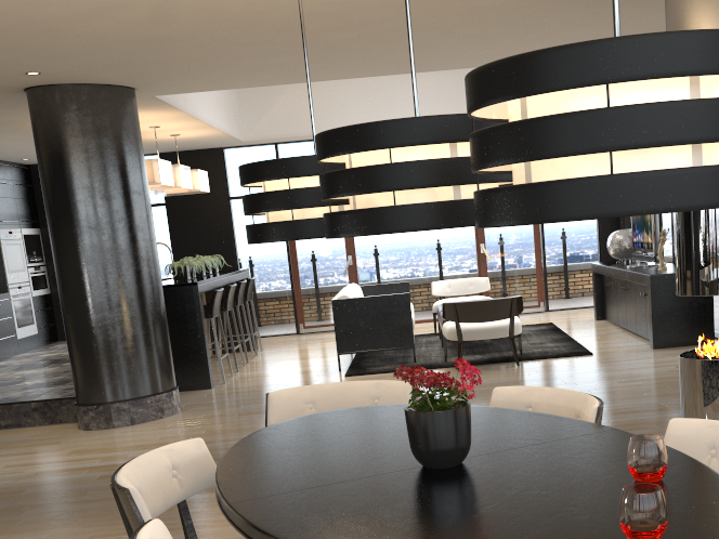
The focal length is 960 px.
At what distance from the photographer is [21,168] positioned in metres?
13.8

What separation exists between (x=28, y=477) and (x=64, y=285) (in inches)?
77.5

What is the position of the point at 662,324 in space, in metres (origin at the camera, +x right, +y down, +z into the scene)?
(3.00, 0.53, 9.34)

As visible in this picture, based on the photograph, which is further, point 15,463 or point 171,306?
point 171,306

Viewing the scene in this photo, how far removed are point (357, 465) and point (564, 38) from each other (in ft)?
18.6

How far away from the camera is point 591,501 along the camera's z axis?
2127 mm

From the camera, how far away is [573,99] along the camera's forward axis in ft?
5.07

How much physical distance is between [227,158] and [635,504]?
41.8 feet

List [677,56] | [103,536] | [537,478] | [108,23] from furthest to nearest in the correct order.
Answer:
1. [108,23]
2. [103,536]
3. [537,478]
4. [677,56]

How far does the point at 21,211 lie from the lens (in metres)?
13.6

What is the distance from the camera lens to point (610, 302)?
11738mm

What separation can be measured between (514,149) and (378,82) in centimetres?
1206

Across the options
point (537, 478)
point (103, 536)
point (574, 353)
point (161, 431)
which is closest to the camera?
point (537, 478)

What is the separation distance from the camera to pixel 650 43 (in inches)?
56.4

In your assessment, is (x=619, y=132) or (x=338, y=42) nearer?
(x=619, y=132)

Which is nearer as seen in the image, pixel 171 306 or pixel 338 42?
pixel 338 42

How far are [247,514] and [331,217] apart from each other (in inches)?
30.3

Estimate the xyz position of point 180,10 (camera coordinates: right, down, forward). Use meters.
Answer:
(-1.00, -1.44, 5.77)

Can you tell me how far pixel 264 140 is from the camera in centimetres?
1356

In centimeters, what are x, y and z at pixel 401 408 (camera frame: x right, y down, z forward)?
(15, 51, 351)

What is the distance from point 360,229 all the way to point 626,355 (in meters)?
7.32

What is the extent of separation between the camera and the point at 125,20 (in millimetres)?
5909

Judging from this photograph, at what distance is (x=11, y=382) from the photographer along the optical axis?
391 inches
